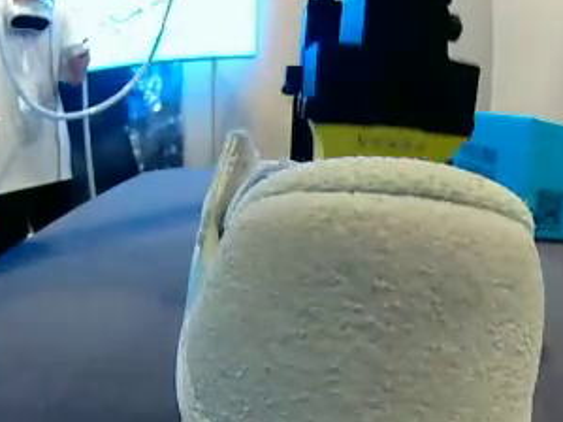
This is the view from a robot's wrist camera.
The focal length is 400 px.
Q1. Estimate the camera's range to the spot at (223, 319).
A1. ~0.06 meters.

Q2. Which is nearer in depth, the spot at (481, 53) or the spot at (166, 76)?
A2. The spot at (481, 53).

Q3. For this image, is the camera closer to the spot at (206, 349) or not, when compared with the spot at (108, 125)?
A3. Yes.

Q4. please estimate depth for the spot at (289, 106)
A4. ~1.99 meters.

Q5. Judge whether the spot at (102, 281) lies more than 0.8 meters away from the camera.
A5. No.

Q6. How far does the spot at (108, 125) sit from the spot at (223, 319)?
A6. ~2.18 meters.

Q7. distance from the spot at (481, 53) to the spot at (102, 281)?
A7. ~1.88 meters.

